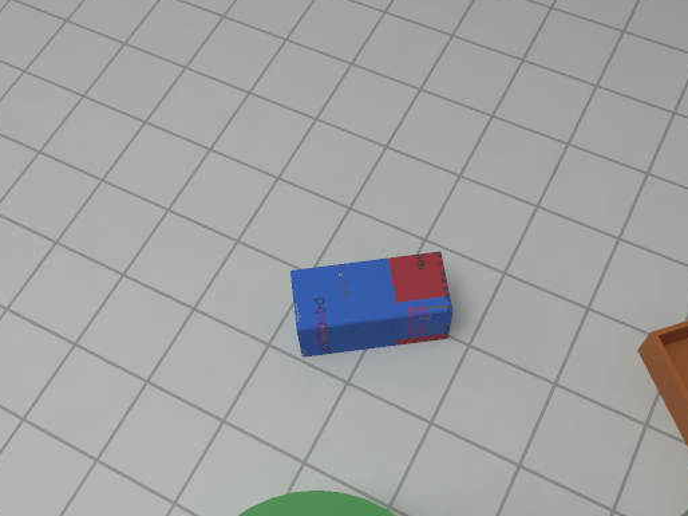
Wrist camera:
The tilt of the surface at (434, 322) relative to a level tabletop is 90 degrees.
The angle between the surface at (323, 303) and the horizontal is 0 degrees.
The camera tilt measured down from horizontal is 62 degrees.
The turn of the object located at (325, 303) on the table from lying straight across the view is 7 degrees.
